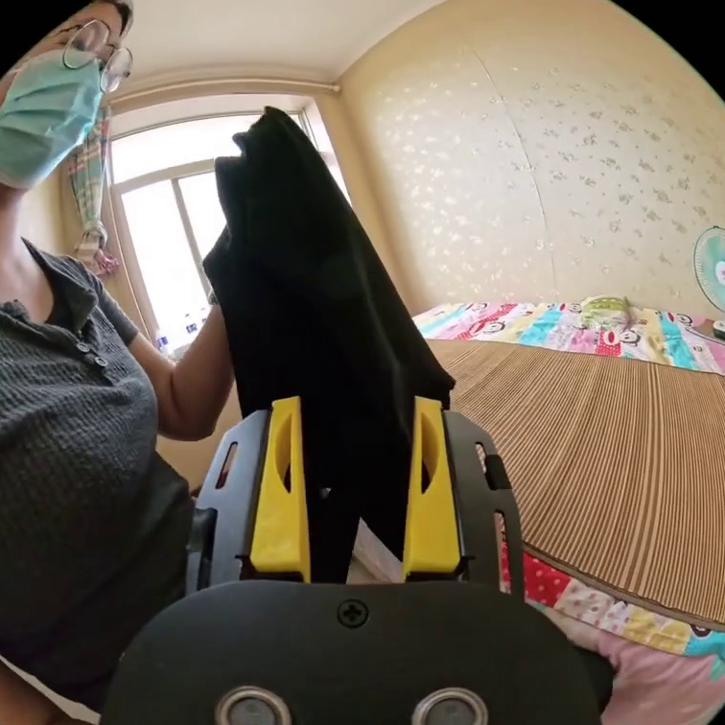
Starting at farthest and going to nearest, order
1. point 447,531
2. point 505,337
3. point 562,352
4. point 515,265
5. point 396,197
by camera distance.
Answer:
point 396,197 > point 515,265 > point 505,337 > point 562,352 > point 447,531

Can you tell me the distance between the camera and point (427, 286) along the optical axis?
2483 millimetres

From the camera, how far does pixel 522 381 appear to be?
789mm

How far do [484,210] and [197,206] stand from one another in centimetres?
218.1

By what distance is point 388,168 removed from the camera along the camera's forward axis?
221.6 centimetres

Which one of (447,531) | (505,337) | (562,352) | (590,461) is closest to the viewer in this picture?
(447,531)

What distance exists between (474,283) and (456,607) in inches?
91.69

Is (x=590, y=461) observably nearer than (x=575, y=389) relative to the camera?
Yes

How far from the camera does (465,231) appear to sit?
6.378 feet

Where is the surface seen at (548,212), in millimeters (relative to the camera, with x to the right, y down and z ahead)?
(1171, -1002, 1375)

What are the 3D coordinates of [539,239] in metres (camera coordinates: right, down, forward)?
(1.162, -0.857, 1.504)

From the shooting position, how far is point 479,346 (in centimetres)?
117.2

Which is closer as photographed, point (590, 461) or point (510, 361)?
point (590, 461)

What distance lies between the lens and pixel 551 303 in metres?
1.577

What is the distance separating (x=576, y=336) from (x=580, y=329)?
115mm

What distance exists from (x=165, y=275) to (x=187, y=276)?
177 millimetres

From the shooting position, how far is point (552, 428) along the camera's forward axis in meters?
0.539

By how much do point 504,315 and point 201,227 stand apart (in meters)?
2.294

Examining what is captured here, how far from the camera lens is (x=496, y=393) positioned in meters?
0.768

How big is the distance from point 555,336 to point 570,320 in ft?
0.975

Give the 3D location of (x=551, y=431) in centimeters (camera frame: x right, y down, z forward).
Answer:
(44.8, 14.3, 53.0)

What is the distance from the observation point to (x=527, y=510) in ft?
1.187

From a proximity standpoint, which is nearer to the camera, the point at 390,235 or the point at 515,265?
the point at 515,265
